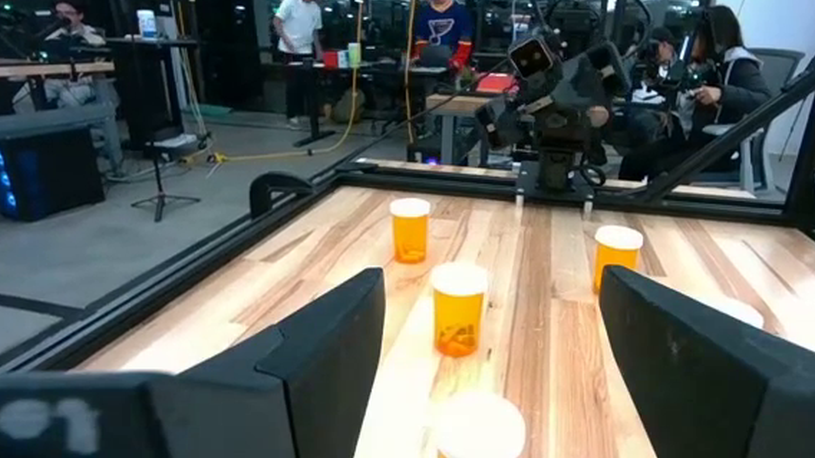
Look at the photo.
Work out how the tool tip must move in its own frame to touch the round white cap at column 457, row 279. left by 1.0 centimetres / down by 12.8 centimetres / forward by 23.8 centimetres
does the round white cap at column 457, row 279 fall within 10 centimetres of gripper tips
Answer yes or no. no
